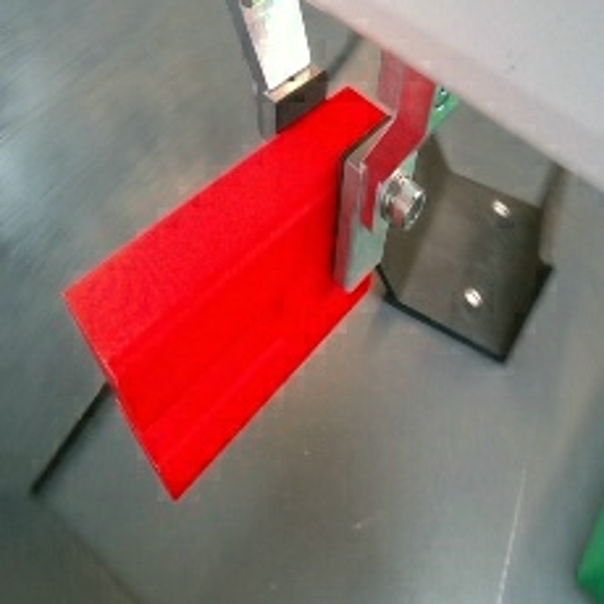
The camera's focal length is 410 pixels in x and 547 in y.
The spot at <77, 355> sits 0.26 m from the camera.
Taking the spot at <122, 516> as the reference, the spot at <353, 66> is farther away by 0.21 m.
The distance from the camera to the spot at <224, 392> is 0.13 m.
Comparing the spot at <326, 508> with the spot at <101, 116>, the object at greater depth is the spot at <101, 116>.
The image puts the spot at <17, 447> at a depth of 0.23 m.
